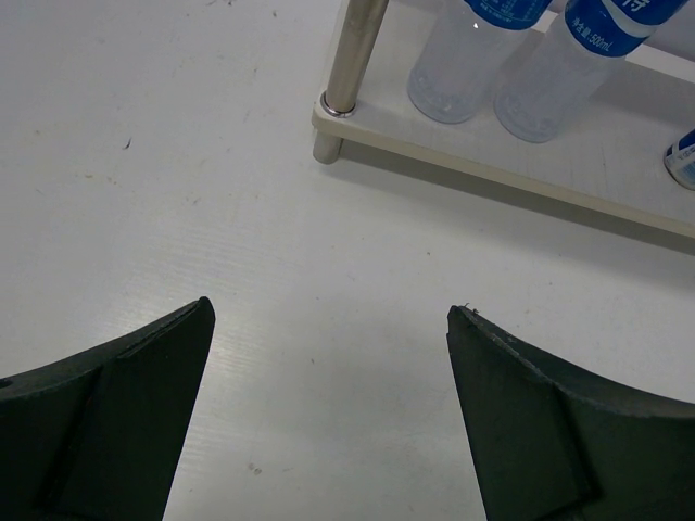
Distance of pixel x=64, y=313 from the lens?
0.300 m.
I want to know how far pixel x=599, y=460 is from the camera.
0.060 m.
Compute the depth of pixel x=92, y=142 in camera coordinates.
0.356 m.
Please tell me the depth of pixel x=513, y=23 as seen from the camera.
0.274 m.
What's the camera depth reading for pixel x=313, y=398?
0.315 m.
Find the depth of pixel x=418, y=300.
0.364 m.
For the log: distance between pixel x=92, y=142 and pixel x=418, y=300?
0.307 m.
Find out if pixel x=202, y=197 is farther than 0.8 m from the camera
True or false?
False.
